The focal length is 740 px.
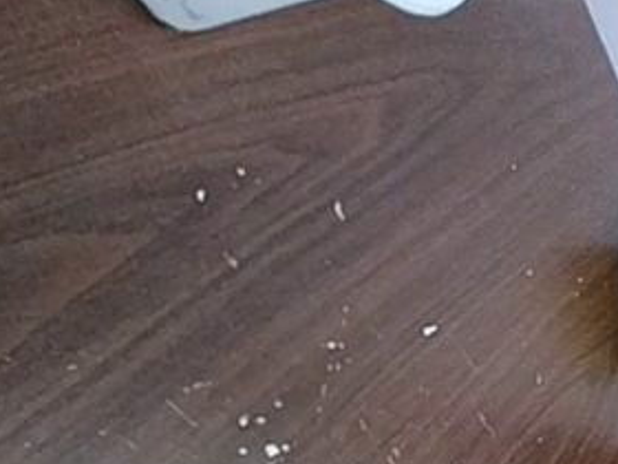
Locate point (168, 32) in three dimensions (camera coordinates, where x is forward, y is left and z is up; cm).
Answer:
(26.4, 5.0, 7.4)

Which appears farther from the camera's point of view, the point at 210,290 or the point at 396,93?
the point at 396,93

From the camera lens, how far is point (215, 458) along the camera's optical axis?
9.08 inches

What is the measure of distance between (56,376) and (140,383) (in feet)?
0.093

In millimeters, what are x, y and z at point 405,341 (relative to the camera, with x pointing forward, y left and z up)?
(309, -41, -45)

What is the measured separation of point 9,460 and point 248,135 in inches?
5.77

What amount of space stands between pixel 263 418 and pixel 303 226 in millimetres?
76

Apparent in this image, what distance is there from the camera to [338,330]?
283 millimetres

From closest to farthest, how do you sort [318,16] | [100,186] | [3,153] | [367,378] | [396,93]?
[3,153] → [100,186] → [367,378] → [318,16] → [396,93]

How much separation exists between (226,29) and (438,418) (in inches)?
7.26

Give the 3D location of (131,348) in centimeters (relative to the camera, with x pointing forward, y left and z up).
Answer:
(22.1, 5.4, -3.5)

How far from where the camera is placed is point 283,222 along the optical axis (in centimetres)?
27.8

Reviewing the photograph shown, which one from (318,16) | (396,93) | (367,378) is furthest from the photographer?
(396,93)

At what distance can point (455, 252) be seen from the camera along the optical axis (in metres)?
0.350

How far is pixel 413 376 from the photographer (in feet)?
1.010

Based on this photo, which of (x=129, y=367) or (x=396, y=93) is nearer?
(x=129, y=367)

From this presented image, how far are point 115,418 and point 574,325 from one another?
302 millimetres

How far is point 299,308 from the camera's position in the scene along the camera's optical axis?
272 millimetres

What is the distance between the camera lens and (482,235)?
0.371 metres

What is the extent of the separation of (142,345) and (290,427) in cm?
6.5

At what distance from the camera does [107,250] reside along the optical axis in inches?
8.82

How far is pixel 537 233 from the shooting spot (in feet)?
1.354

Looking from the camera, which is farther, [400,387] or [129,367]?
[400,387]
